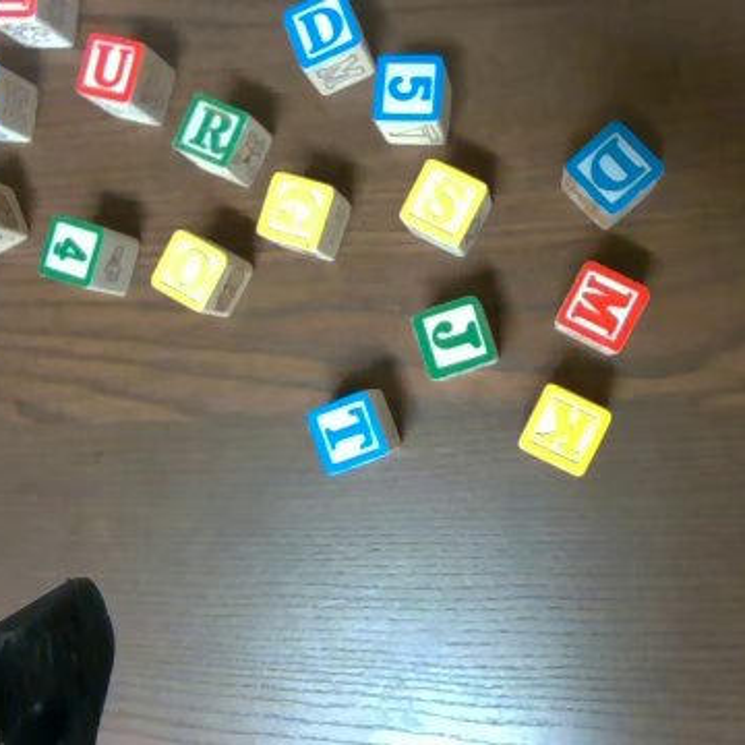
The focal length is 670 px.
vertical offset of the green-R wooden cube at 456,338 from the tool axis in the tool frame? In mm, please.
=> 37 mm down
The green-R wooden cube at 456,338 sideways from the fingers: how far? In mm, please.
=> 11 mm right
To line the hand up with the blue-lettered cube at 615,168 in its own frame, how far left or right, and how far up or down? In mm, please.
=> 77 mm right / 31 mm up
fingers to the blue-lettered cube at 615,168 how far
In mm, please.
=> 234 mm
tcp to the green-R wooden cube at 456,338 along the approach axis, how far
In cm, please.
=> 19.7 cm
